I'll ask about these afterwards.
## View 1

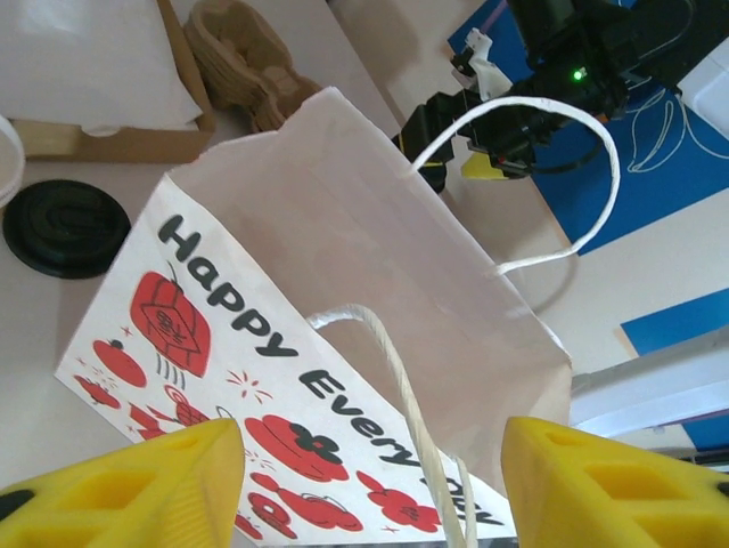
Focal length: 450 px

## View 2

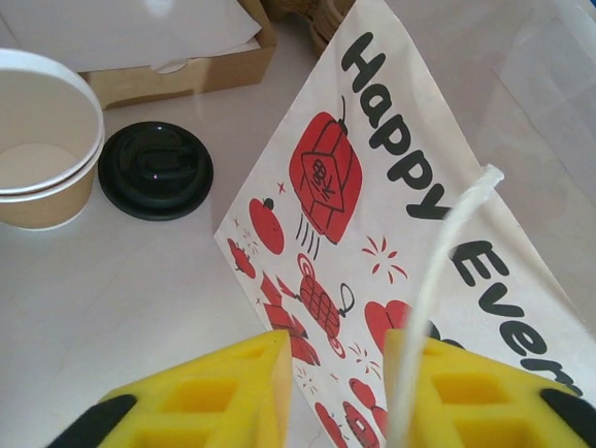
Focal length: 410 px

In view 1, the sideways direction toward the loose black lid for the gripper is left.
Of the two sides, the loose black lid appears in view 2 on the left.
